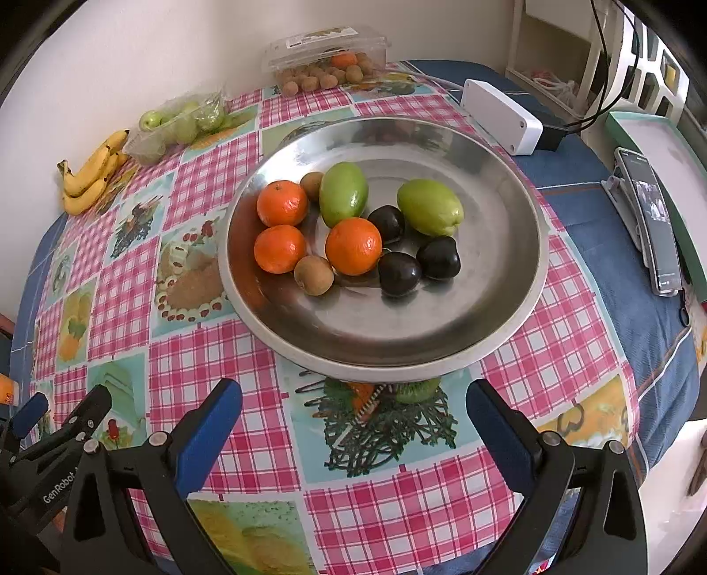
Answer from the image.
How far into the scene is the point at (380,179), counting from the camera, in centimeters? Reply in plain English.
From the lens, the point at (380,179) is about 21.7cm away.
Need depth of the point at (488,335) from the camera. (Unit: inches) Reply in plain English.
The point at (488,335) is at a depth of 5.0in.
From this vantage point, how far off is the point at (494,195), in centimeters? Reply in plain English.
From the viewpoint of this photo, the point at (494,195) is 18.5cm away.
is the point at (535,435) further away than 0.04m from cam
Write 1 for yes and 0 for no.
1
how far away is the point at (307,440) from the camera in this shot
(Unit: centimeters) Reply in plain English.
Looking through the camera, the point at (307,440) is about 14.6cm away.
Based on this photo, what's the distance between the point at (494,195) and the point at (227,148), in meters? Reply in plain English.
The point at (494,195) and the point at (227,148) sit about 0.305m from each other.
